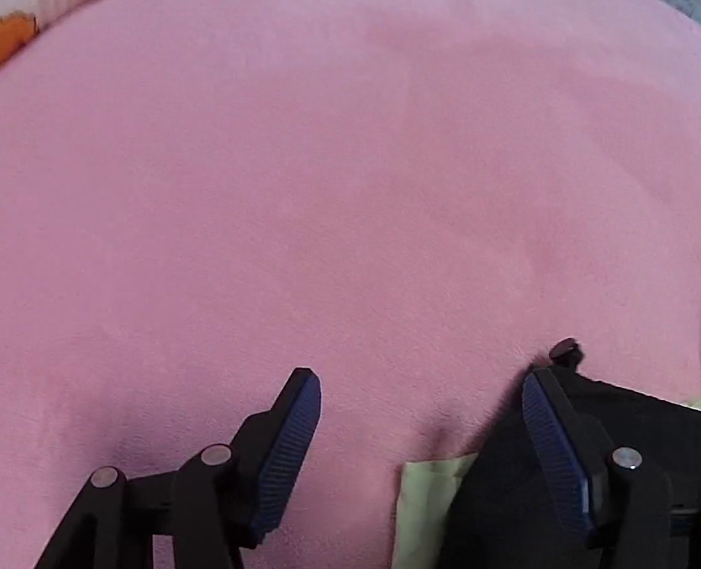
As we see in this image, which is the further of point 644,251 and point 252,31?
point 252,31

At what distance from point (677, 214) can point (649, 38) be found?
1.581ft

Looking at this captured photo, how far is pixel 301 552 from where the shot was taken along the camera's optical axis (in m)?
0.14

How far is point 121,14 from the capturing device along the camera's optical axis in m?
0.33

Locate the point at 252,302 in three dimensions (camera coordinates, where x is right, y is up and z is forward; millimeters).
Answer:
(-47, -9, 190)

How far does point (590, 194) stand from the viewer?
0.24 meters

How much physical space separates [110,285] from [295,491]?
0.450ft

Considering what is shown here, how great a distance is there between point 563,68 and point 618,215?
204 millimetres

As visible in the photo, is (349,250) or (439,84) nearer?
(349,250)

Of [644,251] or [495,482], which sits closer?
[495,482]

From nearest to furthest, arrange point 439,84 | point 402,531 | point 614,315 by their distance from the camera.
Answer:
point 402,531
point 614,315
point 439,84

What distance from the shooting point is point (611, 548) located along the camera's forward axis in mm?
46

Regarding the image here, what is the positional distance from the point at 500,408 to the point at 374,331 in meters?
0.07

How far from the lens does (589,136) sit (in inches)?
10.92

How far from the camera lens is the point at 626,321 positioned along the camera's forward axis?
0.642 ft

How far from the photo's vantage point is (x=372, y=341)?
0.602 ft

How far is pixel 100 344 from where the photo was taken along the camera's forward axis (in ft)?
0.56

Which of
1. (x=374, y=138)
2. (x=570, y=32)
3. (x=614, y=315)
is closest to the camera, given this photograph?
(x=614, y=315)

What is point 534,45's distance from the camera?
350mm

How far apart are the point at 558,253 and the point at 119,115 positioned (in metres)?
0.32

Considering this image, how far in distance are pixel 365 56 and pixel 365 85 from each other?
0.04 metres

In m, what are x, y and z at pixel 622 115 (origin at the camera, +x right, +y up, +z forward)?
(0.256, 0.166, 0.303)

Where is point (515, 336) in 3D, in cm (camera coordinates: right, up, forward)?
(8.1, -2.7, 18.8)
